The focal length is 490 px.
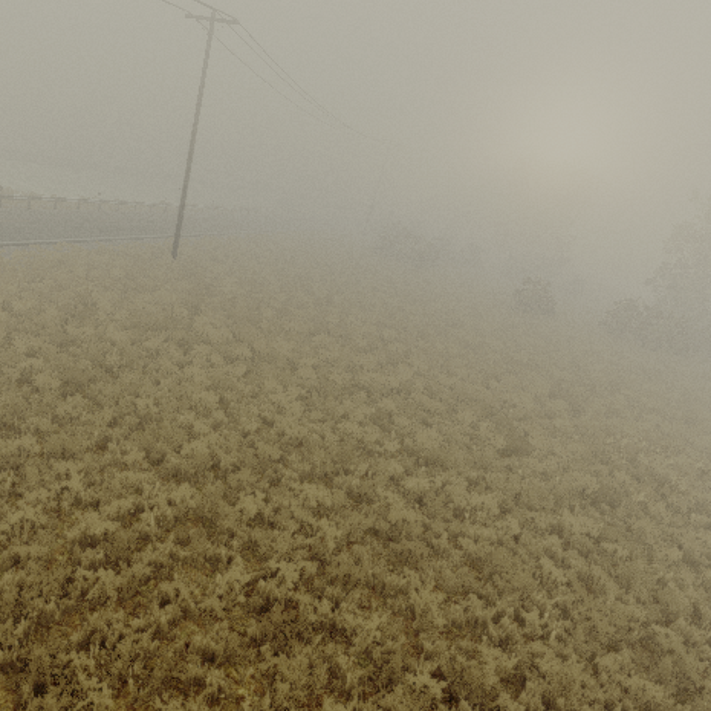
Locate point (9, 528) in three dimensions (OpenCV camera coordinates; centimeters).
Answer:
(-502, 250, 684)

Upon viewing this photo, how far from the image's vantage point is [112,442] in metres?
9.83

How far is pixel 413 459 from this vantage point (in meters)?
12.0

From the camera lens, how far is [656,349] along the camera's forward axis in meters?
33.4

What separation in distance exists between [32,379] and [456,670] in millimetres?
10565

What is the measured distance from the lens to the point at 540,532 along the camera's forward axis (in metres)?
11.0

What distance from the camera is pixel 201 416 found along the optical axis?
10.7 metres

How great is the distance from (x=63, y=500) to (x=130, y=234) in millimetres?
24483

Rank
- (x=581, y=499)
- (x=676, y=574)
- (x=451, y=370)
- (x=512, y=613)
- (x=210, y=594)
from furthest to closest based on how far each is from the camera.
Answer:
1. (x=451, y=370)
2. (x=581, y=499)
3. (x=676, y=574)
4. (x=512, y=613)
5. (x=210, y=594)

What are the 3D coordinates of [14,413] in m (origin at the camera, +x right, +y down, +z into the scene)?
(-7.09, 1.21, 9.61)

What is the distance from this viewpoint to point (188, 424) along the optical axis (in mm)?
11172

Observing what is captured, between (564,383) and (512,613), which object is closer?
(512,613)

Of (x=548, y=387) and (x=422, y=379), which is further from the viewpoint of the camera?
(x=548, y=387)

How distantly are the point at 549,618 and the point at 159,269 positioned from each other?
66.7ft

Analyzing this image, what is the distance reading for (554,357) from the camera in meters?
25.5

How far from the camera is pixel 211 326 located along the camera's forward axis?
1610cm

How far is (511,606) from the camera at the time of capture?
8.70 meters

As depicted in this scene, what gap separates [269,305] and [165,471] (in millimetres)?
13259

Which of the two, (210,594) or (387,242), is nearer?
(210,594)

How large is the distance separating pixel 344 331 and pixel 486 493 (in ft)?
32.5

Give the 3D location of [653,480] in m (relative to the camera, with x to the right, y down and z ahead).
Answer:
(7.95, 3.31, 14.46)

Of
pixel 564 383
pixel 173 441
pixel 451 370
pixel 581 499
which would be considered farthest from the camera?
pixel 564 383
